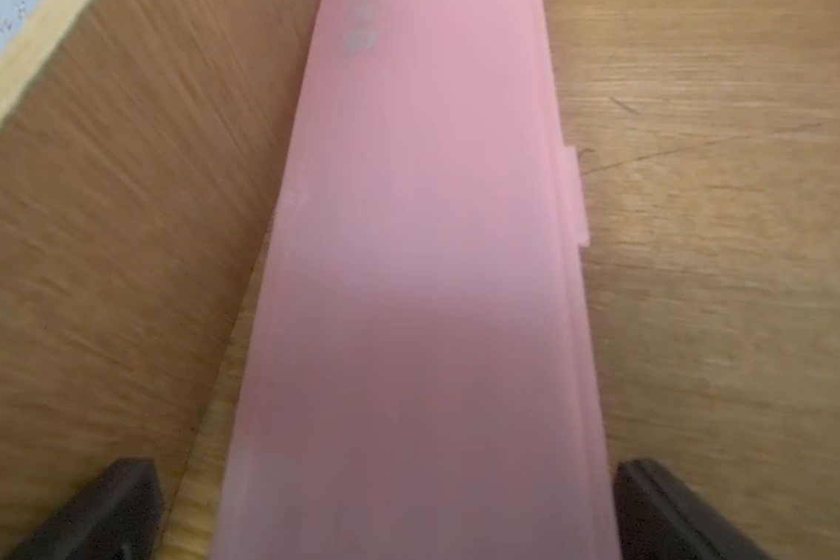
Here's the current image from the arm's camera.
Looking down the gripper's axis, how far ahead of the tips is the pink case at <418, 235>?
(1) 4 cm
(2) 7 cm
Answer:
(1) 4 cm
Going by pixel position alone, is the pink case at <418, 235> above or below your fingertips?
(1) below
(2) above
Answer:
(2) above
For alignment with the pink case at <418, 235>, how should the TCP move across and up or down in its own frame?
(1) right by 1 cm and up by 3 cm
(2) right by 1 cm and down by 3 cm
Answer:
(1) right by 1 cm and up by 3 cm
